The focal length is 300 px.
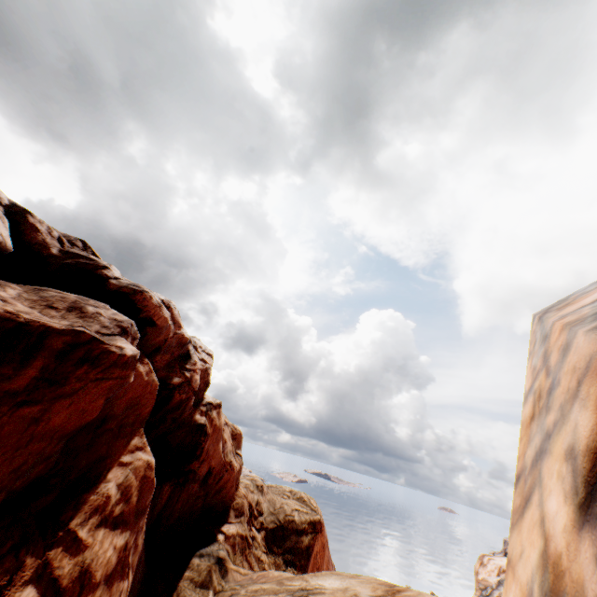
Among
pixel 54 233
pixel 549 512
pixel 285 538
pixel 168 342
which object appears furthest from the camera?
pixel 285 538

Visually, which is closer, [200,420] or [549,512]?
[549,512]

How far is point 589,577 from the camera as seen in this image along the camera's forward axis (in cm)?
180

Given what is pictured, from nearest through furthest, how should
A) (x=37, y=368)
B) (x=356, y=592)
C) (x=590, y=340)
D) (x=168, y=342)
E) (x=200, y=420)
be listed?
(x=590, y=340) < (x=37, y=368) < (x=356, y=592) < (x=168, y=342) < (x=200, y=420)

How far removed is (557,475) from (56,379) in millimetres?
8745

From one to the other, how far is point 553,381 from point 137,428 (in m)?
12.2

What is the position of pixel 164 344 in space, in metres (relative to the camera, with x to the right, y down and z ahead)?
(-6.02, 2.07, 13.41)

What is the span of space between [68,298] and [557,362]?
35.2 feet

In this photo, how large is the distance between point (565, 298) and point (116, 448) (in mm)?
12616

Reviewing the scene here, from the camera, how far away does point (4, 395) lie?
5.66 metres

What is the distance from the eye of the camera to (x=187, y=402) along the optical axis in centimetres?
1509

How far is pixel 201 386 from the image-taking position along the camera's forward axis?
17.4 m

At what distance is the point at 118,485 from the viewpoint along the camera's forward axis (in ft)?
29.2

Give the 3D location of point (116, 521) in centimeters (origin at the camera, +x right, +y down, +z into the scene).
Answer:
(-509, 624, 834)

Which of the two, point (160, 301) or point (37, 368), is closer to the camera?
point (37, 368)

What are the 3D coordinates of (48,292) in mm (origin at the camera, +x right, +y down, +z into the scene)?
(-6942, -169, 8305)

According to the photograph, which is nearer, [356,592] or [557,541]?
[557,541]

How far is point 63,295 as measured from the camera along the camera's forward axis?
852cm

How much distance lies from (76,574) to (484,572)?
143 feet

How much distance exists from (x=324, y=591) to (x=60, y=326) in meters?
12.0

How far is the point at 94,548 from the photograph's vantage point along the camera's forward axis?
7352mm

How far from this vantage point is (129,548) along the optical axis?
894cm

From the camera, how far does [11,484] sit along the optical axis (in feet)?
20.2
